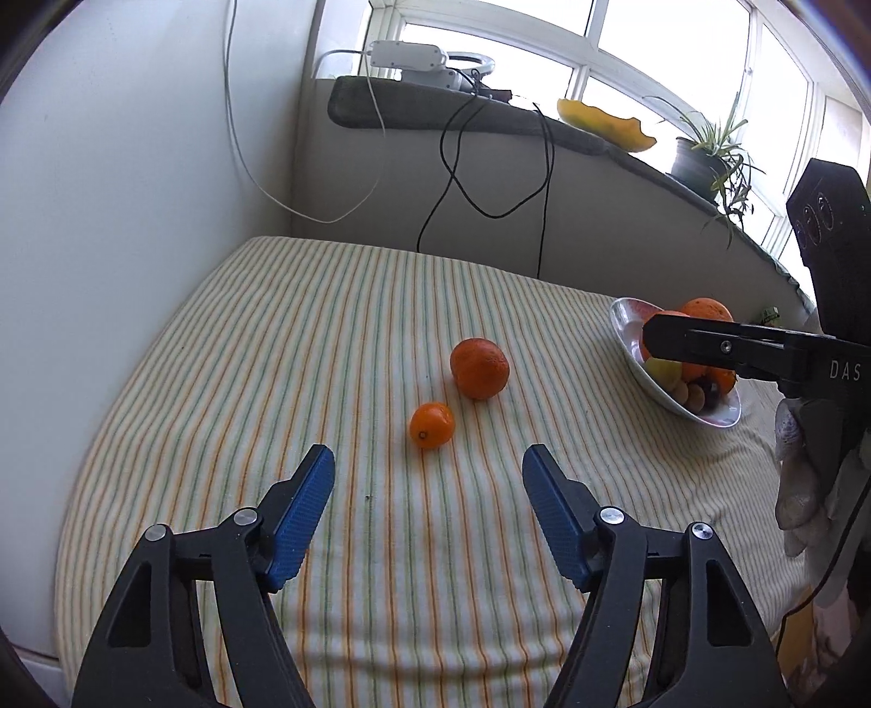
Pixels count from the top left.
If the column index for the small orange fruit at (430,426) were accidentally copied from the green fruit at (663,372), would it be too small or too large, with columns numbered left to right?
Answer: too large
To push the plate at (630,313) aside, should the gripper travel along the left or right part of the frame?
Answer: right
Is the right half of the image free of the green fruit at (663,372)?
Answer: no
